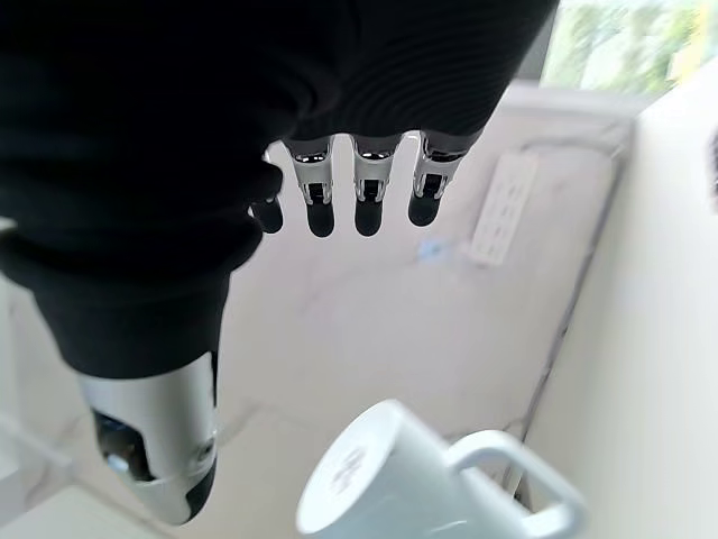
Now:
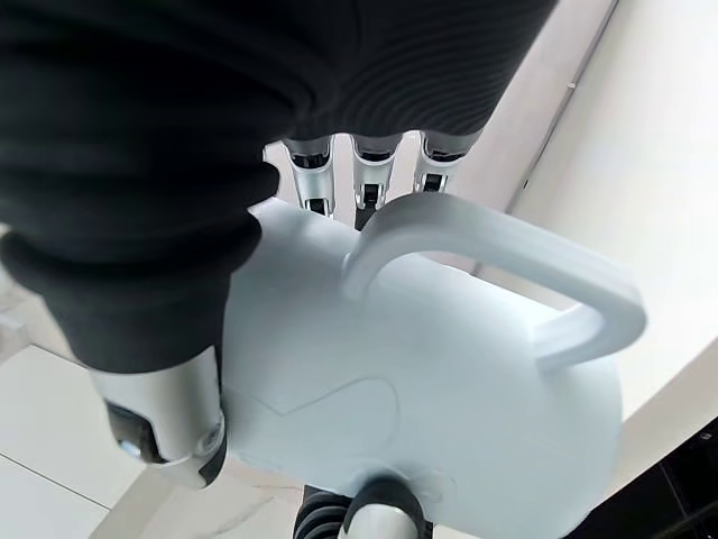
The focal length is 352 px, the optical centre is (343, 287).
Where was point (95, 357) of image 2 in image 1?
on the gripper
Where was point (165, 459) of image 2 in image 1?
on the gripper
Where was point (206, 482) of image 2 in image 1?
on the gripper
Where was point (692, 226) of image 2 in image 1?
out of view
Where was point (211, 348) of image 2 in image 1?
on the gripper
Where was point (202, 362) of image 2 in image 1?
on the gripper
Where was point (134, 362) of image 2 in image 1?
on the gripper
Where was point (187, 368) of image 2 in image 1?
on the gripper
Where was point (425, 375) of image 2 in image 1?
out of view
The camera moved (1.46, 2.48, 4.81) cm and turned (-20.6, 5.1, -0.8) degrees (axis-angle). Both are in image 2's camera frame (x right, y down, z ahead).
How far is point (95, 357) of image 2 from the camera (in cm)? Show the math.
Match in image 1: it moves with the camera, so can't triangulate
Estimated depth ≈ 6.8 cm
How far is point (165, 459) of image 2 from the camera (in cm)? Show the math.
Match in image 1: it moves with the camera, so can't triangulate
Estimated depth ≈ 8.2 cm
